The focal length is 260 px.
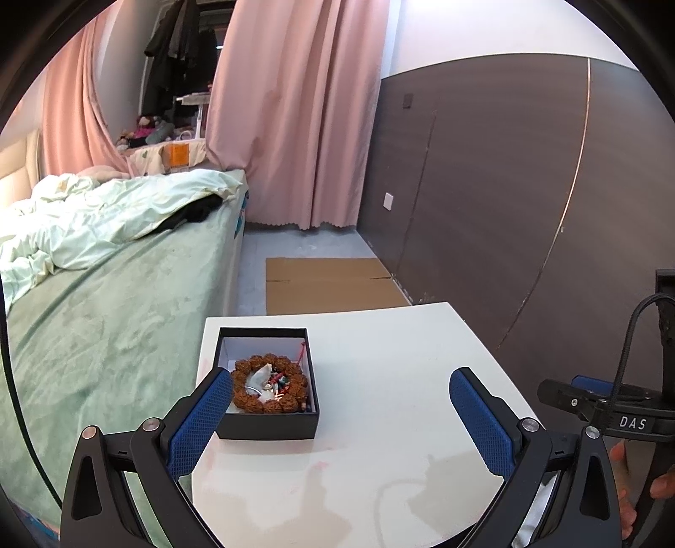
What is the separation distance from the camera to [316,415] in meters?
0.209

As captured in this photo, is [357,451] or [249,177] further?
[249,177]

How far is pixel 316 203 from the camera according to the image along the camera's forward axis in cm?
160.2

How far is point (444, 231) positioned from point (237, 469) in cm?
101.2

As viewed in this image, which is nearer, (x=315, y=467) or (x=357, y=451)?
(x=315, y=467)

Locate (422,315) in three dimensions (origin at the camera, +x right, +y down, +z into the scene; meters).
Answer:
(0.144, 0.038, 0.436)

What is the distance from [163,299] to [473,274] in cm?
89.0

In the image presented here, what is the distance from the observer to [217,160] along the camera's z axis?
118.6cm

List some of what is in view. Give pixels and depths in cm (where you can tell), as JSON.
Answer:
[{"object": "dark wall panel", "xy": [506, 202], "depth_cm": 64.3}, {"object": "white table", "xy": [380, 422], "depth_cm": 26.6}, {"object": "black open box", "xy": [267, 425], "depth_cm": 20.7}, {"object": "brown bead bracelet", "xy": [249, 401]}]

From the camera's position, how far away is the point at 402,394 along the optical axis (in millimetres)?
301

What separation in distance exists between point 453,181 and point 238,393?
3.255 feet

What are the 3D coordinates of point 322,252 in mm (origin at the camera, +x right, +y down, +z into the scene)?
(-102, -245, 1535)

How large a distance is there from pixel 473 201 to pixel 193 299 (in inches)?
34.65

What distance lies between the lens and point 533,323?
0.578 m

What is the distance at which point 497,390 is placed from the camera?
0.308 m

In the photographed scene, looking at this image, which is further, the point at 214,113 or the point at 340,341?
the point at 214,113

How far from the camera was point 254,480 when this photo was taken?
188 mm

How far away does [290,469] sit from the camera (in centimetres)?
20.6
